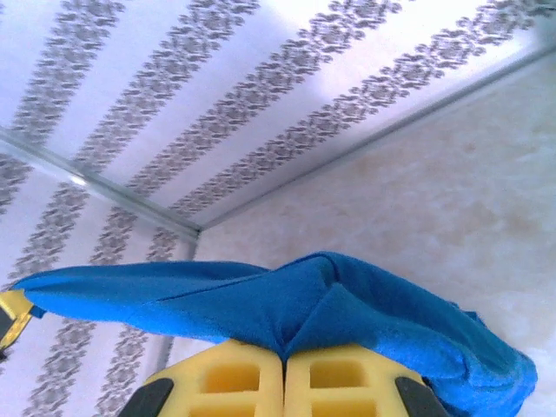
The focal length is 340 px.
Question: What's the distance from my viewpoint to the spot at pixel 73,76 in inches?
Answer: 24.5

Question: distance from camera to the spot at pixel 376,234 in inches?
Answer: 21.1

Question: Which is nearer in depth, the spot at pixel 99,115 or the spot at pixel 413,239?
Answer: spot at pixel 413,239

